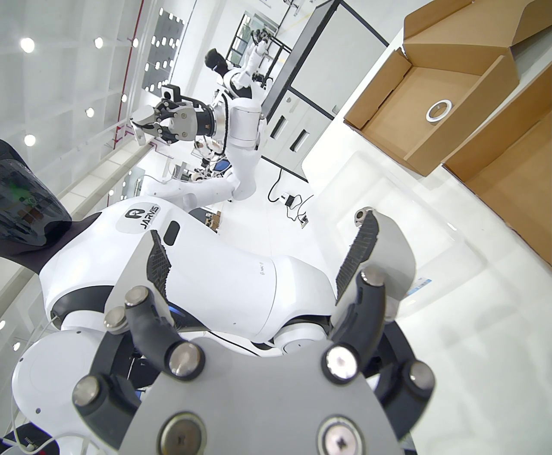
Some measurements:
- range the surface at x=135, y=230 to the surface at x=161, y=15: 7.2 metres
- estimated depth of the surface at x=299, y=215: 2.0 metres
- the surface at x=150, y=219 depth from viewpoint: 0.4 metres
